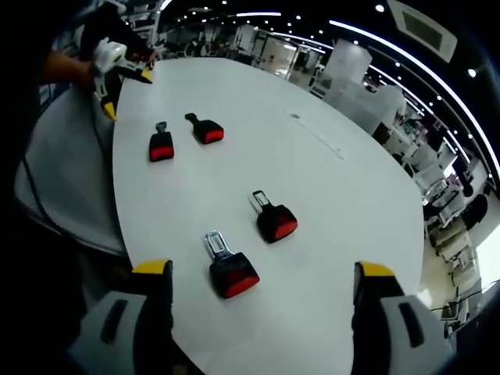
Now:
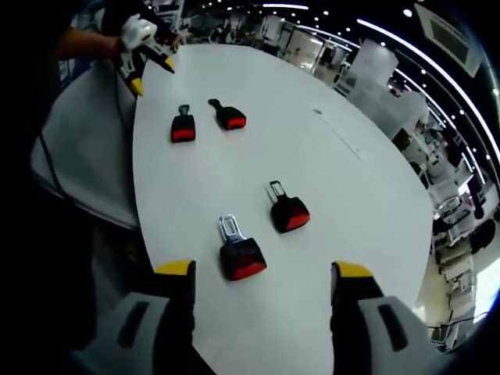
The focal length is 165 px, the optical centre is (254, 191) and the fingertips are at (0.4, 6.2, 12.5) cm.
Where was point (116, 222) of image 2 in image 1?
[102, 249]
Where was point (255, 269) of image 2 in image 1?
[247, 283]
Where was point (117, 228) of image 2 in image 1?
[104, 254]
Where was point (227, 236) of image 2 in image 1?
[215, 253]
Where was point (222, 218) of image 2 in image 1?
[208, 235]
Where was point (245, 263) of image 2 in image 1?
[236, 279]
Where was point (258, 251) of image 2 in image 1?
[248, 264]
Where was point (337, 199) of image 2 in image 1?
[323, 202]
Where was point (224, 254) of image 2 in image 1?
[214, 271]
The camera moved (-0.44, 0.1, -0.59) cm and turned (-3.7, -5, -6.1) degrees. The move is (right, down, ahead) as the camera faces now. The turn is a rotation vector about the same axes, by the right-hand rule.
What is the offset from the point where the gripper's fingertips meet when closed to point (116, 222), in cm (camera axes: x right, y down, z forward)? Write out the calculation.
Match in image 1: (102, 249)
Lens distortion: too large to triangulate
Depth by eye ≈ 15.8 cm
Right of the camera ≈ -18.3 cm
Down from the camera ≈ 4.1 cm
From the fingertips = (right, down, depth) - fingertips = (-18.3, 4.1, 15.8) - (0.4, 6.2, 12.5) = (-18.7, -2.1, 3.3) cm
Would the fingertips close on that exact spot? no
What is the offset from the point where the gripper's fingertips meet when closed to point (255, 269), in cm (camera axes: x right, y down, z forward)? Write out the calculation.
Match in image 1: (247, 283)
Lens distortion: too large to triangulate
Depth by eye ≈ 18.5 cm
Right of the camera ≈ 0.0 cm
Down from the camera ≈ 9.4 cm
From the fingertips = (right, down, depth) - fingertips = (0.0, 9.4, 18.5) - (0.4, 6.2, 12.5) = (-0.4, 3.2, 6.0) cm
Would the fingertips close on that exact spot? no
